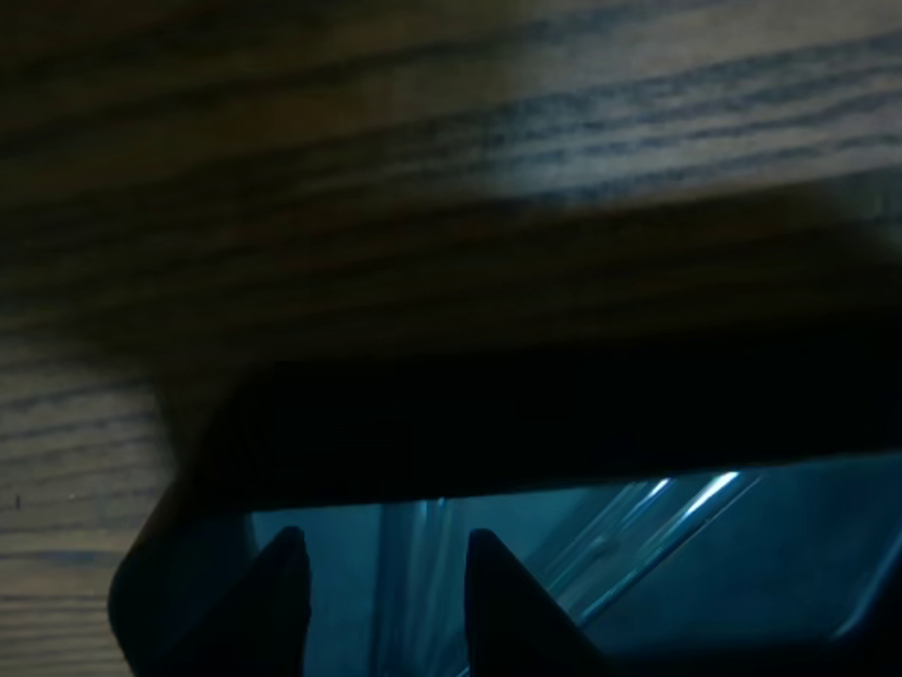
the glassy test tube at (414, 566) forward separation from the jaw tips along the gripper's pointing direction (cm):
3.2
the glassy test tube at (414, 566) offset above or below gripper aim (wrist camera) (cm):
down: 3.4
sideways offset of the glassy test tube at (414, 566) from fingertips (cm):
right: 0.6
